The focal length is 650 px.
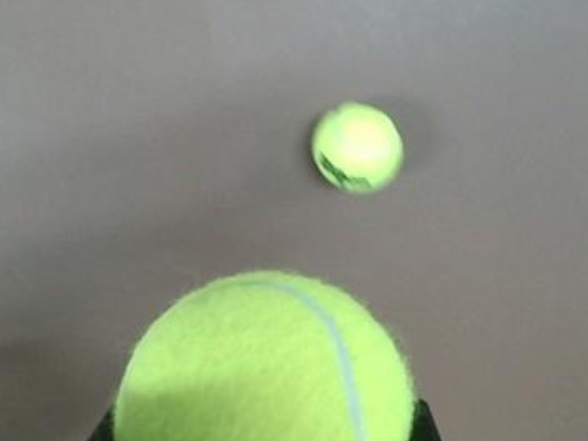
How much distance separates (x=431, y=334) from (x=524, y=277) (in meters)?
0.096

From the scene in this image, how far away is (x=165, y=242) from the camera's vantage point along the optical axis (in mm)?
564

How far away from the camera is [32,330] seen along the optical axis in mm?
590

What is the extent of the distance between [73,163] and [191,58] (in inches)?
5.32

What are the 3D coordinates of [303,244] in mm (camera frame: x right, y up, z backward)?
(8, -20, -560)

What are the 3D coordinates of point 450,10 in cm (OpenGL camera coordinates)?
(12.5, 16.8, -50.3)

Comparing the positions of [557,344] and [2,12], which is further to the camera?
[557,344]

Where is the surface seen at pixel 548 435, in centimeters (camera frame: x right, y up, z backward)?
(24.0, -20.3, -60.5)

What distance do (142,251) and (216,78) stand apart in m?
0.164

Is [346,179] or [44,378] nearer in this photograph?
[346,179]

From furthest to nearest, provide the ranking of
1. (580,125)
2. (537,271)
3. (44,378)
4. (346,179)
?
(44,378) → (537,271) → (580,125) → (346,179)

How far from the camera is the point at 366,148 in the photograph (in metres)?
0.474

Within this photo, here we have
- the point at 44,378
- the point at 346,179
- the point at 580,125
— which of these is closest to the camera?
the point at 346,179

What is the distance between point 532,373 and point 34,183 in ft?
1.557

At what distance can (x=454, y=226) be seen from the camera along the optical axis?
552 millimetres

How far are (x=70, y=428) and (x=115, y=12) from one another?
0.384m

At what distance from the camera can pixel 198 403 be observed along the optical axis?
0.400 feet

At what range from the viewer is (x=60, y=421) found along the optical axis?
615 millimetres

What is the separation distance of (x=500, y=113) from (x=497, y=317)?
183mm

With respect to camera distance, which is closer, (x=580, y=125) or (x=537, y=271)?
(x=580, y=125)

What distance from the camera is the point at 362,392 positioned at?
0.124m

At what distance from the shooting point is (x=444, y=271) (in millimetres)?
563

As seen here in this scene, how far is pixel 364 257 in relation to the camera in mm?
562
